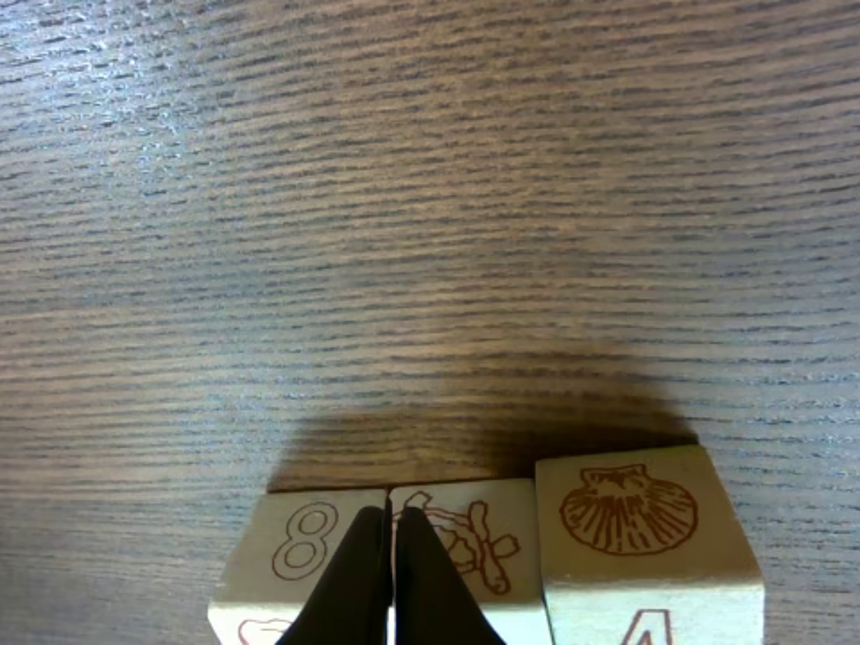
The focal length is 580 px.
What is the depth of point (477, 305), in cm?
9.9
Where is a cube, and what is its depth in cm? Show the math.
Pixel: (651, 572)
Edges: (542, 556), (748, 543)
Span in the image = √((748 - 542)² + (556 - 543)²) = 206 px
Actual span ≈ 2.9 cm
Distance = focal length × actual span / span in the image = 580 × 2.9 / 206 = 8.2 cm
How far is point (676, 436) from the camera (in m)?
0.104
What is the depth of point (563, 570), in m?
0.086
